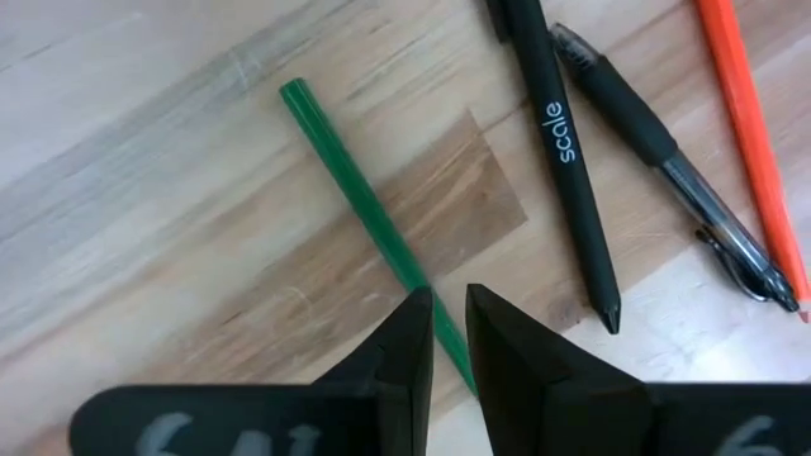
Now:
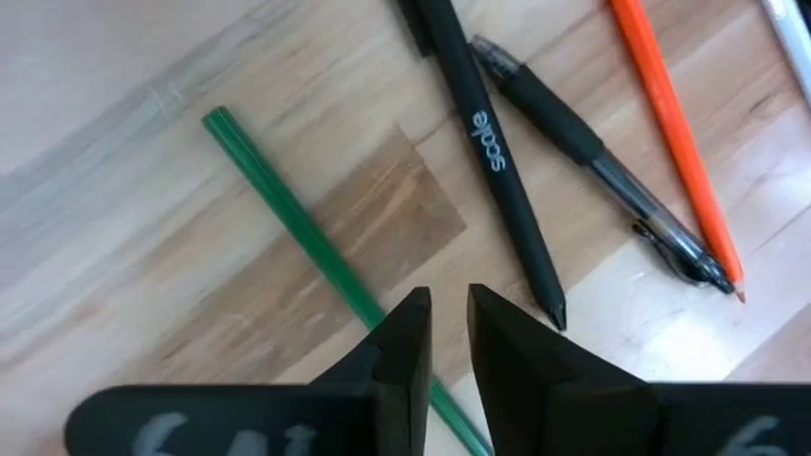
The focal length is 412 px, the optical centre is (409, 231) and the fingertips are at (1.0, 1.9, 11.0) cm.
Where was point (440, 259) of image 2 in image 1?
[498, 250]
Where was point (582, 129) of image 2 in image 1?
[655, 127]
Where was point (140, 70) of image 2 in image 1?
[224, 36]
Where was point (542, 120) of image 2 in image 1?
[615, 116]
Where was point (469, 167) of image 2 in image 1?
[535, 159]
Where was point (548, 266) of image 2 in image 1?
[606, 266]
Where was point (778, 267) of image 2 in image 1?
out of view
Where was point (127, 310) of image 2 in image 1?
[194, 272]
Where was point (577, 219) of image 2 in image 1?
[639, 221]
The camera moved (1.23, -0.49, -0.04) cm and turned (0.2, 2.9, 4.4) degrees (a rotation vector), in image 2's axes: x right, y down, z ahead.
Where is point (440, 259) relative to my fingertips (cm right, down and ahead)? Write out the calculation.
Same point in image 1: (498, 250)
Lens distortion: small
Corrected for the turn = (498, 250) rotated by (-0.2, -2.9, -4.4) degrees = (478, 245)
Parallax in x = 478 - 440 = 38 px
Pixels from centre = 478 - 409 = 69 px
Depth = (focal length × move right - pixels from centre × move ahead) / parallax = (412 × 1.23 - 69 × (-0.04)) / 38 = (506.76 - (-2.76)) / 38 = 509.52 / 38 = 13.4 cm
Right of the camera = (x - centre x) × depth / focal length = (440 - 409) × 13.4 / 412 = 1.0 cm
Down from the camera = (y - centre y) × depth / focal length = (259 - 231) × 13.4 / 412 = 0.9 cm
From the fingertips = (right, down, depth) - fingertips = (1.0, 0.9, 13.4) - (1.0, 1.9, 11.0) = (0.0, -1.0, 2.4) cm
If I closed now, would that point be between the fingertips? no
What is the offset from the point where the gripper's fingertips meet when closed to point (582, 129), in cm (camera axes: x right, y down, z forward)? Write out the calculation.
Same point in image 1: (655, 127)
Lens distortion: small
Corrected for the turn = (655, 127) rotated by (-0.2, -2.9, -4.4) degrees = (619, 114)
Parallax in x = 619 - 582 = 37 px
Pixels from centre = 619 - 409 = 210 px
Depth = (focal length × move right - pixels from centre × move ahead) / parallax = (412 × 1.23 - 210 × (-0.04)) / 37 = (506.76 - (-8.4)) / 37 = 515.16 / 37 = 13.9 cm
Right of the camera = (x - centre x) × depth / focal length = (582 - 409) × 13.9 / 412 = 5.8 cm
Down from the camera = (y - centre y) × depth / focal length = (129 - 231) × 13.9 / 412 = -3.4 cm
From the fingertips = (right, down, depth) - fingertips = (5.8, -3.4, 13.9) - (1.0, 1.9, 11.0) = (4.8, -5.3, 2.9) cm
If I closed now, would that point be between the fingertips? no
